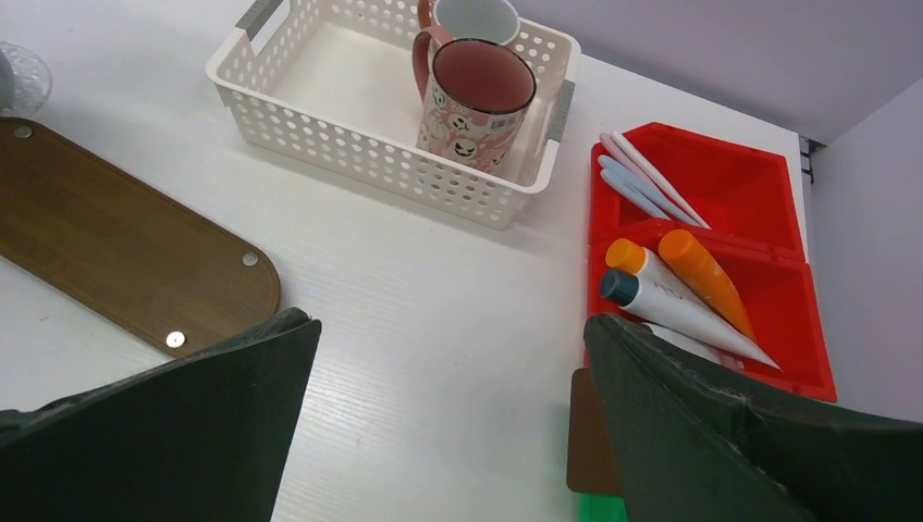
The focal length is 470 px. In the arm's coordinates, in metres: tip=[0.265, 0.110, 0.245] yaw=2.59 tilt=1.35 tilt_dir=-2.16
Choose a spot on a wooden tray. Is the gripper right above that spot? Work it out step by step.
Wooden tray: pixel (123, 249)
Where the gripper would land: (402, 422)
Error right in the picture ≈ -0.224 m
Error up in the picture ≈ 0.116 m
Picture right, in the arm's axes = (cos(yaw), sin(yaw)) = (cos(2.59), sin(2.59)) = (-0.852, 0.524)
Picture up, in the arm's axes = (-sin(yaw), cos(yaw)) = (-0.524, -0.852)
Move = error right * picture right + error up * picture up = -0.224 * (-0.852, 0.524) + 0.116 * (-0.524, -0.852) = (0.130, -0.216) m
New position = tip + move = (0.265, 0.110) + (0.130, -0.216) = (0.395, -0.106) m
Length of the move = sqrt(0.130^2 + (-0.216)^2) = 0.252 m
Lined up (within 0.02 m)? 0.252 >= 0.02, so no
